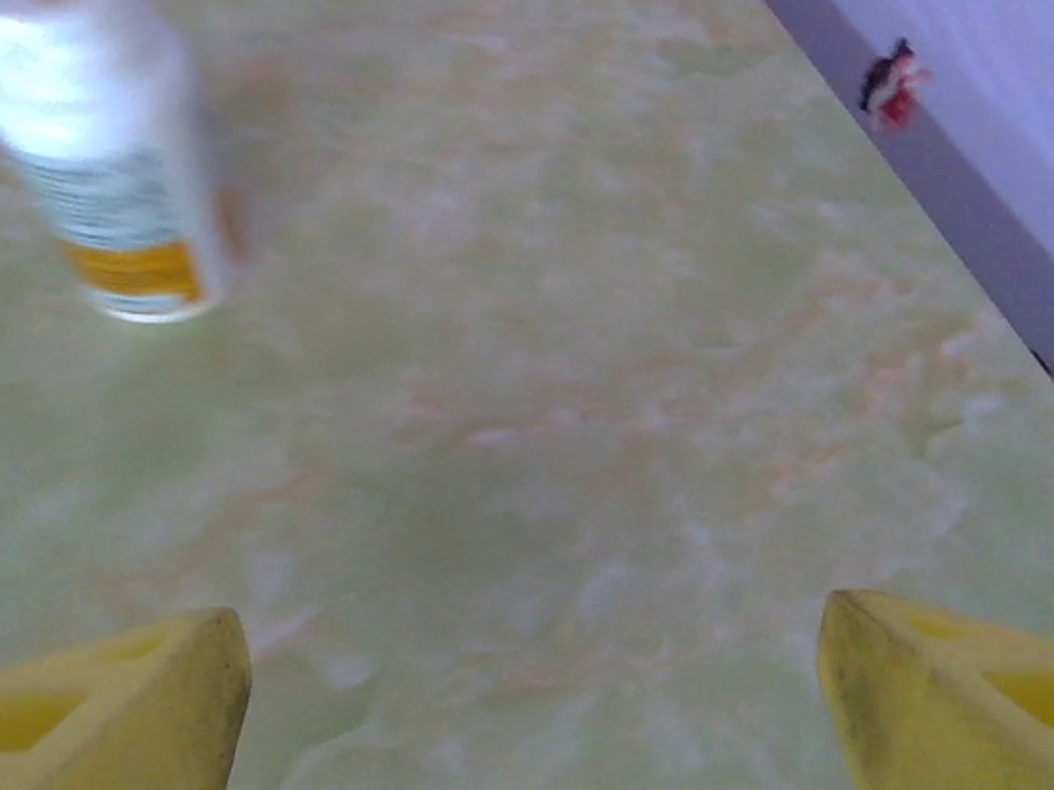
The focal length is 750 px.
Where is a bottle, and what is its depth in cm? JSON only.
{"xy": [74, 72], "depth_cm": 16.2}
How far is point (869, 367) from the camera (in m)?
0.271
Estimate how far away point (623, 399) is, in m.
0.249
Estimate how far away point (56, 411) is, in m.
0.218
